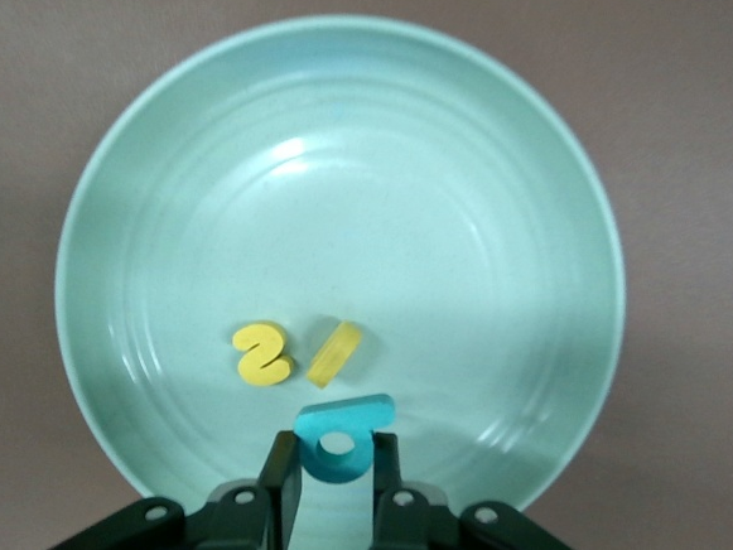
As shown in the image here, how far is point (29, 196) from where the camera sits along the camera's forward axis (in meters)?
0.190

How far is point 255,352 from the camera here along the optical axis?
0.187 m

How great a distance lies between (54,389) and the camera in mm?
199

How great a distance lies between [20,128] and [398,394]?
17.8 cm

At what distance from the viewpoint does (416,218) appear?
0.615 ft

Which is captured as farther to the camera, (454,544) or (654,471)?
(654,471)

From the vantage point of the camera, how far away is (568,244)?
0.586 ft

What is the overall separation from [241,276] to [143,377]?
5.5cm

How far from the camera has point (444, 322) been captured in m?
0.193

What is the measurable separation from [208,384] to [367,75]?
0.132m

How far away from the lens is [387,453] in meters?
0.143

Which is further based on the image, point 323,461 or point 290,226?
point 290,226

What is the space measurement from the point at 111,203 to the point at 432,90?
0.391ft

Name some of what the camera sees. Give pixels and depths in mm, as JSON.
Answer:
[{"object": "green plate", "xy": [469, 207], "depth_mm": 187}]

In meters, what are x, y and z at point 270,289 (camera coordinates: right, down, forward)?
(-0.037, 0.006, 0.190)

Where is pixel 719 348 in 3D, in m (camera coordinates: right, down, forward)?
(0.148, 0.031, 0.201)

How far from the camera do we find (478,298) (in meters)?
0.192

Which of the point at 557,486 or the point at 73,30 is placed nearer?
the point at 73,30
